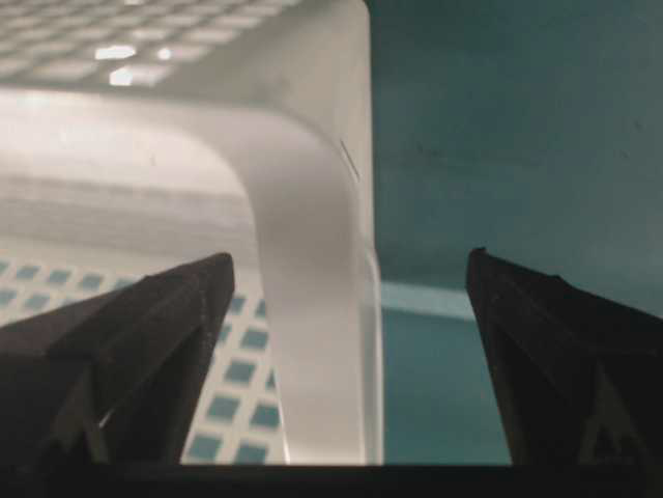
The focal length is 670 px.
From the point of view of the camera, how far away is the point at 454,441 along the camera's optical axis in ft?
1.06

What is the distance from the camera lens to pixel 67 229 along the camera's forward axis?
28.6 centimetres

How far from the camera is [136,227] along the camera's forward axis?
27.5 cm

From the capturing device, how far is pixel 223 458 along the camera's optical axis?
209 millimetres

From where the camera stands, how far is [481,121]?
217 millimetres

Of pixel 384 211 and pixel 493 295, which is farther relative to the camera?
pixel 384 211

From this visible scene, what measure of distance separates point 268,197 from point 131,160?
0.543ft

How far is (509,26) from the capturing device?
7.74 inches

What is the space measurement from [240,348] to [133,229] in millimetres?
74

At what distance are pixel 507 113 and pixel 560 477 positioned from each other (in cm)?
15.7

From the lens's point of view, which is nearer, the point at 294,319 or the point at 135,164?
the point at 294,319

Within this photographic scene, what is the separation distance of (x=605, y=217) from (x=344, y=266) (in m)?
0.15

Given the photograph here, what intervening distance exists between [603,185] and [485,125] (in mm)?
43

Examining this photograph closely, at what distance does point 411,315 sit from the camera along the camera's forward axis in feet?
0.94

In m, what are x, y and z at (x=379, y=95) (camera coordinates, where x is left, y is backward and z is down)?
(-0.018, -0.222, -0.053)

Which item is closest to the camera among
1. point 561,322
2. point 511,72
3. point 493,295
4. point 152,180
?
point 561,322

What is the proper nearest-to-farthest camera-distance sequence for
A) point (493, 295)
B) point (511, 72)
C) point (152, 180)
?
1. point (493, 295)
2. point (511, 72)
3. point (152, 180)

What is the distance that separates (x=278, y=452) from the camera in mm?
209

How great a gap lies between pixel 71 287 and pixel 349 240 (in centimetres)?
20.0

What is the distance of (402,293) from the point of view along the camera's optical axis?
0.28 m

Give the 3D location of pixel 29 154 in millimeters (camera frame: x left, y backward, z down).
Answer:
(117, -265, -41)

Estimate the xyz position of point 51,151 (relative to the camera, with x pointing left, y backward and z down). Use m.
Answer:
(0.107, -0.262, -0.041)
